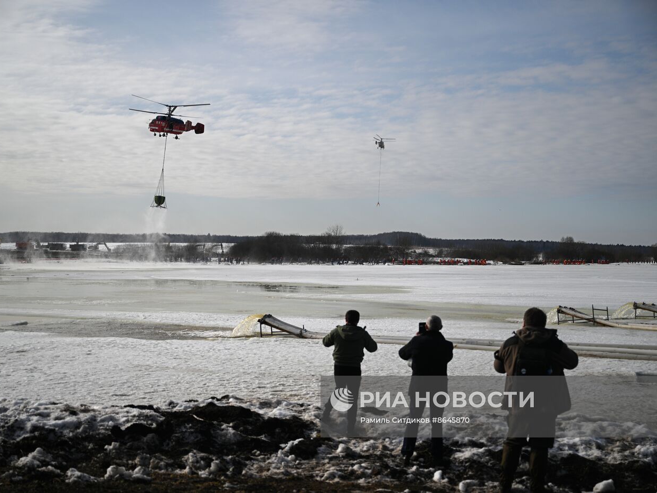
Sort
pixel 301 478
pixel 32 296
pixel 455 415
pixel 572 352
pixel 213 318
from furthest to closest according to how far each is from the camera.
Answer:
pixel 32 296, pixel 213 318, pixel 455 415, pixel 301 478, pixel 572 352

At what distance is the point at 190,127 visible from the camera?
119 feet

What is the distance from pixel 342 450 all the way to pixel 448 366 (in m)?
6.40

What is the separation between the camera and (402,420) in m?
8.20

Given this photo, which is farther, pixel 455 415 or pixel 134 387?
pixel 134 387

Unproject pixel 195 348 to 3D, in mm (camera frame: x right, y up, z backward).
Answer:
(-3640, -2796, -15081)

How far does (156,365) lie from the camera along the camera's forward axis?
41.4 ft

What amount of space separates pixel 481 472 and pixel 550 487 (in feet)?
2.50

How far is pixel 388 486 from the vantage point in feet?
20.3

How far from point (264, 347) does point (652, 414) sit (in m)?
9.64

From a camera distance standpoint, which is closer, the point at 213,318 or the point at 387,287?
the point at 213,318

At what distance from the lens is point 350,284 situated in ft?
159

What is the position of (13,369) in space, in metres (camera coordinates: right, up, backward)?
(-6.76, -2.64, -11.75)

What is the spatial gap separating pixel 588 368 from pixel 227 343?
9566 millimetres

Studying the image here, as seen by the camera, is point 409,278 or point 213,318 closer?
point 213,318

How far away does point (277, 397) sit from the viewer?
9.78m

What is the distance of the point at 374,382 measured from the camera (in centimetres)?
1114

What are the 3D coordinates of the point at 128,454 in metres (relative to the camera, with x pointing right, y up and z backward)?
(-2.54, -2.64, -6.98)

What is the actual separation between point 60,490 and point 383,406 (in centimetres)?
504

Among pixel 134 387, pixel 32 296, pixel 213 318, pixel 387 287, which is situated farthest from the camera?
pixel 387 287

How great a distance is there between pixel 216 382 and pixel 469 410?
16.2ft

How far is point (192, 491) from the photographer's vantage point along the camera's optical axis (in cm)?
599

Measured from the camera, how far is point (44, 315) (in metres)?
22.7
